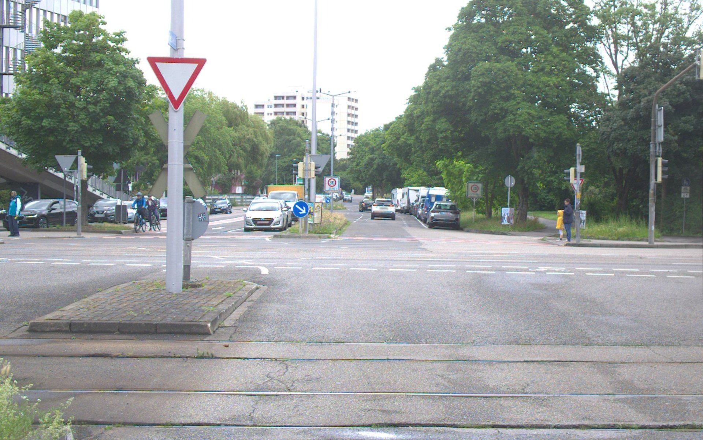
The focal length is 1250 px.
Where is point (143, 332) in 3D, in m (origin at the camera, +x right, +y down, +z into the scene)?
(-2.24, 1.26, 13.70)

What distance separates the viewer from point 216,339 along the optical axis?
44.2 feet

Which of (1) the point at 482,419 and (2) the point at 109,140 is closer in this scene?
(1) the point at 482,419

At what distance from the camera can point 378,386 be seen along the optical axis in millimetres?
10203

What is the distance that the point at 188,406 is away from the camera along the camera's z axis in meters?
9.08

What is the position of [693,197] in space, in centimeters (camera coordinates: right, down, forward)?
(1699, -89, 6198)

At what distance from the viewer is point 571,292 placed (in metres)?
18.5

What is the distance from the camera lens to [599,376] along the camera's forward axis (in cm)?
1103

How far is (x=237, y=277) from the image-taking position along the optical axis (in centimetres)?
2075

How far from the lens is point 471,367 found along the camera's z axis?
1151 cm

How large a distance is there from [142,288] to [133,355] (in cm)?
627

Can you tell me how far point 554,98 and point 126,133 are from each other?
24562 millimetres

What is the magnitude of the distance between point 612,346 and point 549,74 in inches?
2080

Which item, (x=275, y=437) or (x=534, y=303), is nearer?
(x=275, y=437)

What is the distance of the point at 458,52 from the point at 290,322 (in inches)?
2165

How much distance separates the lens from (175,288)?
59.1ft

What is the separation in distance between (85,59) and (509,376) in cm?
4431

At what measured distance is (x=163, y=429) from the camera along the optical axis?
8244mm

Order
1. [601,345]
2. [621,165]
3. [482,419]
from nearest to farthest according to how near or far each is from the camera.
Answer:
1. [482,419]
2. [601,345]
3. [621,165]

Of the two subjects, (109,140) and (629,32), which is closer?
(109,140)

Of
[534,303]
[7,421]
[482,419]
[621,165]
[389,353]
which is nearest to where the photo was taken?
[7,421]

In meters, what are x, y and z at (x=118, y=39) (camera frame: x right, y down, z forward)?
(-9.47, -7.16, 51.56)

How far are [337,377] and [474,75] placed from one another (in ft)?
189
